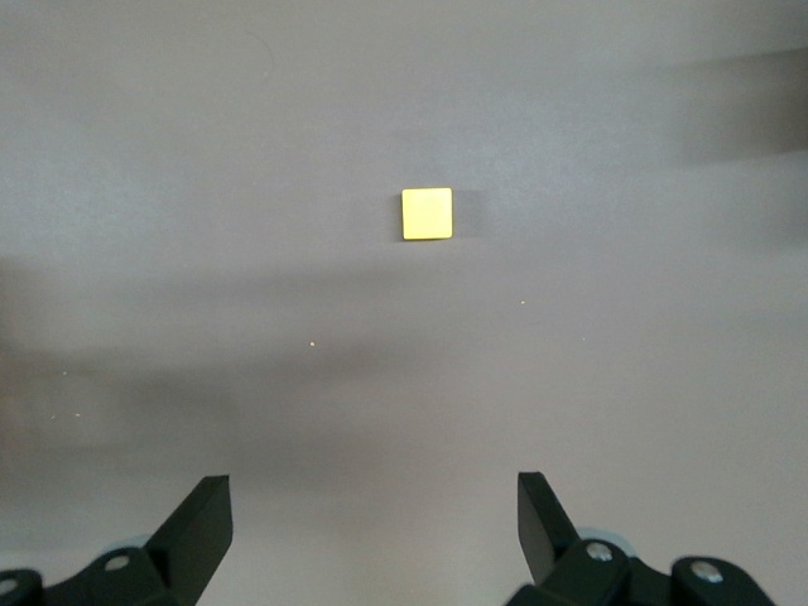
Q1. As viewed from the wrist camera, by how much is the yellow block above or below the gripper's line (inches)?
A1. up by 4.7

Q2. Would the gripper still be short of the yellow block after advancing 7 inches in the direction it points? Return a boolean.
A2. true

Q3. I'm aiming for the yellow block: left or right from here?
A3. right

